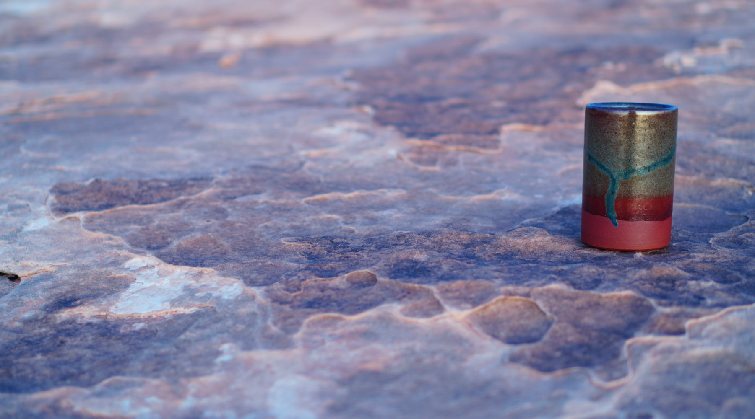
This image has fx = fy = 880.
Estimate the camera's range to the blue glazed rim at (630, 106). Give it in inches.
29.4 inches
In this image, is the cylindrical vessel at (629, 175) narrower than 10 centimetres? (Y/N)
Y
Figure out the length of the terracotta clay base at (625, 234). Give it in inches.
3.0 inches
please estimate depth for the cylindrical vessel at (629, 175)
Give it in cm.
73.7 centimetres
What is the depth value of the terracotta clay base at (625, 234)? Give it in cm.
74.5 centimetres
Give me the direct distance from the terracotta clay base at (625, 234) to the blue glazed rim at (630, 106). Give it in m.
0.108 metres
